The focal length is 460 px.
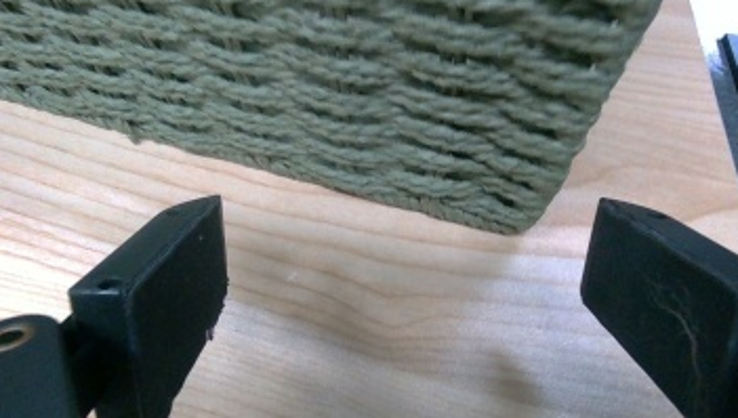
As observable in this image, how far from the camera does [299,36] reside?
104mm

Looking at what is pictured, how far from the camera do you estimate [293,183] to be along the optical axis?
0.148 metres

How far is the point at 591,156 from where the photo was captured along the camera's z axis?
0.158m

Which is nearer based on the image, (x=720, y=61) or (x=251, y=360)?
(x=251, y=360)

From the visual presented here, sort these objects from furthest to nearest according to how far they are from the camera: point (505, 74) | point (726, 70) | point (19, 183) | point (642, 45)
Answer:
point (726, 70), point (642, 45), point (19, 183), point (505, 74)

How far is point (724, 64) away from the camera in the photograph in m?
1.163

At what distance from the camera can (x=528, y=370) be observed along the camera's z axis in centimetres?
11.7

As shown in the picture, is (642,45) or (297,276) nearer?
(297,276)

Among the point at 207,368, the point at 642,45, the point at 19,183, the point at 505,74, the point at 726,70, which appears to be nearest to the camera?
the point at 505,74

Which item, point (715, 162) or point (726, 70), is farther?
point (726, 70)

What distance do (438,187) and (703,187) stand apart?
93 millimetres

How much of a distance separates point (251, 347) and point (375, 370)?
3.3 centimetres

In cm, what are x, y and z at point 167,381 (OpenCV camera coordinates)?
(-3.2, 2.7, 7.2)

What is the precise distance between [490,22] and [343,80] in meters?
0.037

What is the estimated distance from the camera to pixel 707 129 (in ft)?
0.548

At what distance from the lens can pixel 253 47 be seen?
0.111 meters

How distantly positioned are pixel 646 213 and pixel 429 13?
0.057 metres

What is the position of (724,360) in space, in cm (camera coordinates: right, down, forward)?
(5.0, 2.1, 6.5)

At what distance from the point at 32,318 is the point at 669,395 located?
0.321ft

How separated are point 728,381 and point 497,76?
6.5 cm

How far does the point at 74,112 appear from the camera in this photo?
0.520 ft

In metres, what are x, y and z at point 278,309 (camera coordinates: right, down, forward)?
(-0.025, 0.027, 0.124)

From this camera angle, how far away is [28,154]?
0.154 m
